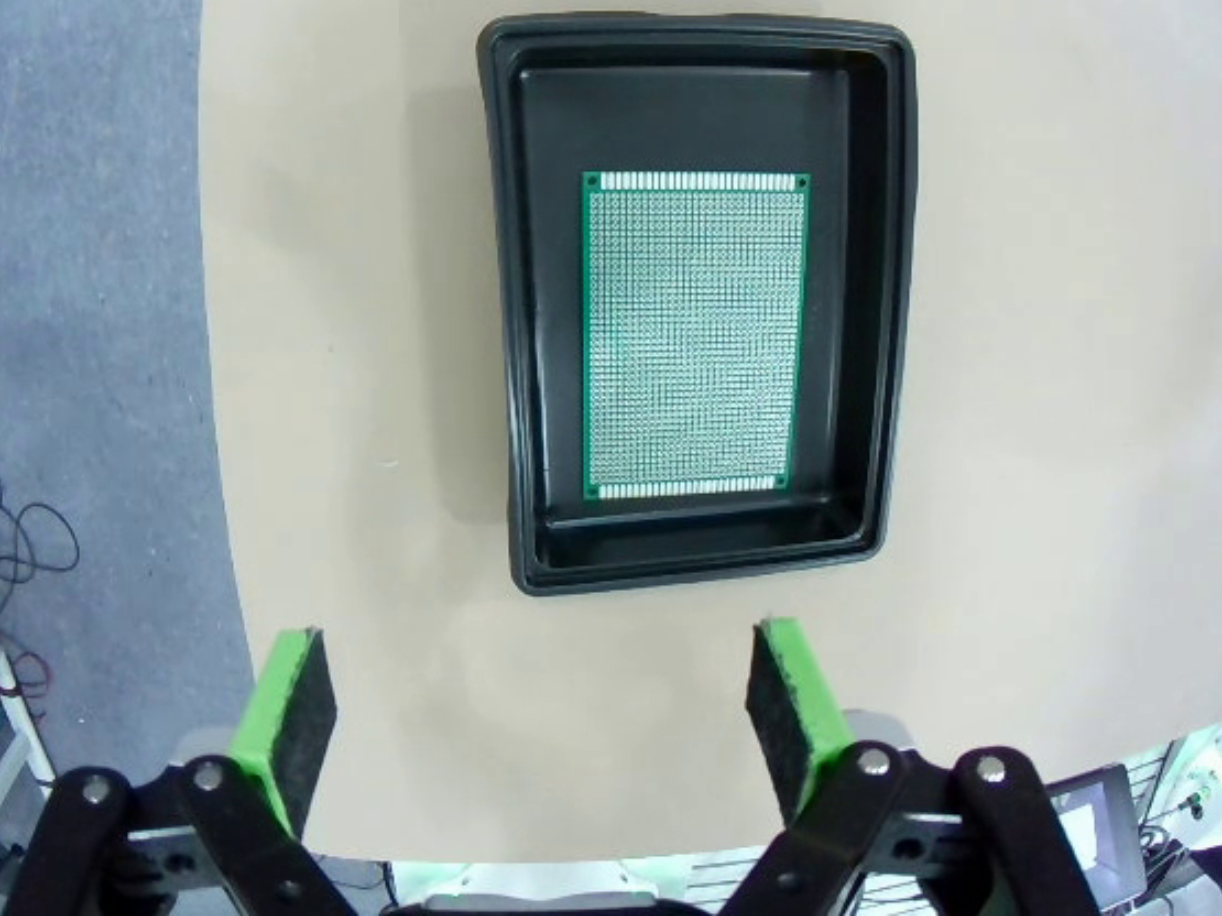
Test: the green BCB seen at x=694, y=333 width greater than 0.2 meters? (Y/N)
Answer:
N.
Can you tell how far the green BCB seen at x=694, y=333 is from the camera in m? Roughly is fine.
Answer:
It's 0.27 meters away.
